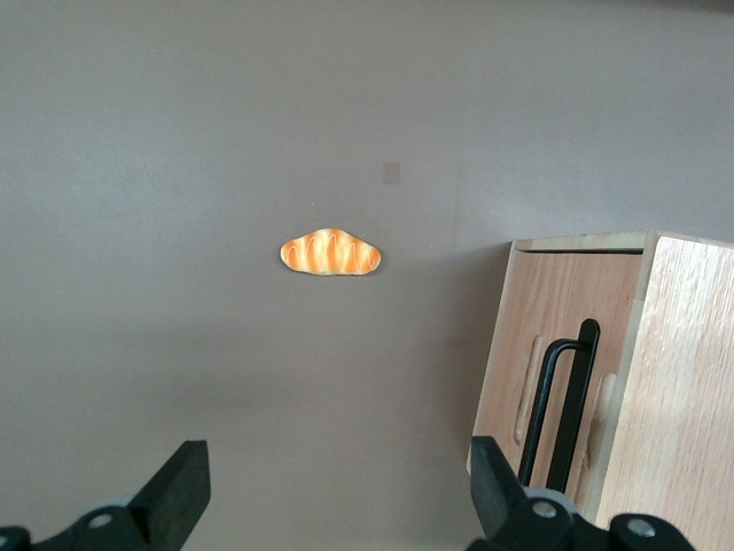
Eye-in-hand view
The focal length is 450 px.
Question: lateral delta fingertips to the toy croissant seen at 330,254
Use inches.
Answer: left 1.5 in

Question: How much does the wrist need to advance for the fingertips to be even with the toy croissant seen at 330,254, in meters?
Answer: 0.439 m

